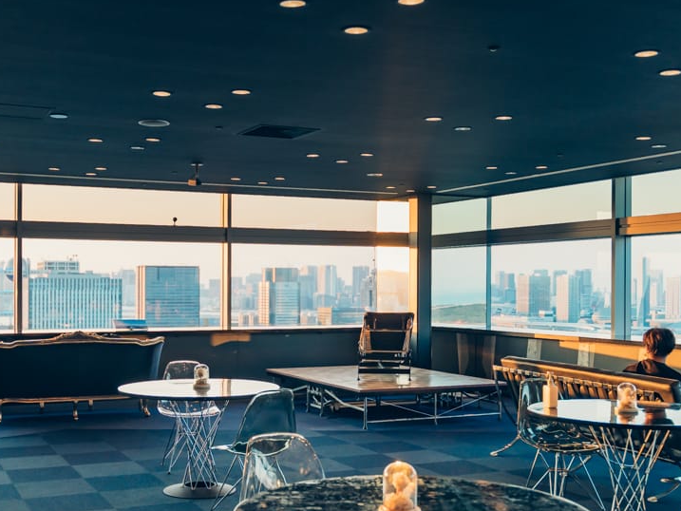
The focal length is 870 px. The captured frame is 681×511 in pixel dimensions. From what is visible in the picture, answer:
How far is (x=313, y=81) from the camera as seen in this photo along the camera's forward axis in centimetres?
600

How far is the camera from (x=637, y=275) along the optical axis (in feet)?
35.7

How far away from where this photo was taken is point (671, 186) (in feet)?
34.0

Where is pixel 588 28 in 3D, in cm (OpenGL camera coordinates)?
(134, 123, -487)

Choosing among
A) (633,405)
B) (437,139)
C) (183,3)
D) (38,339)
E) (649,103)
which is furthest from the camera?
(38,339)

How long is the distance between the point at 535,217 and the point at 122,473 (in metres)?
7.29

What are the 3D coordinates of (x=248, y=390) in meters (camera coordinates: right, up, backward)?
(-0.69, -1.01, -6.43)

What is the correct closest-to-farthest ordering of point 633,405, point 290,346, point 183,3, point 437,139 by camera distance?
point 183,3 < point 633,405 < point 437,139 < point 290,346

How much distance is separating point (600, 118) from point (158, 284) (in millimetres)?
6713

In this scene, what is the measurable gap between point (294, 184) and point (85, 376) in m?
3.81

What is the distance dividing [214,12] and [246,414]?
8.24ft

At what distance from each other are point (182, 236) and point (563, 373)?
254 inches

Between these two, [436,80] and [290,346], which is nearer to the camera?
[436,80]

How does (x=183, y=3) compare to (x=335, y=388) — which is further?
(x=335, y=388)

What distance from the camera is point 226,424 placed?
31.1 ft

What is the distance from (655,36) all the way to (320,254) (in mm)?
8423

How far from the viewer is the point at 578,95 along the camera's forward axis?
6.50 meters

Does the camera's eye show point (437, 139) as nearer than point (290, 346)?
Yes

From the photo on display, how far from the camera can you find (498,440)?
8.79m

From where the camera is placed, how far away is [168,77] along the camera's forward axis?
19.2ft

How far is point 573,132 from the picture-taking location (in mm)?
7992

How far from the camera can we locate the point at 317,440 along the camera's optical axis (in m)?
8.59

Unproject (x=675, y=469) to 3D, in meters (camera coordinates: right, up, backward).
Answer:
(2.85, -1.83, -7.54)
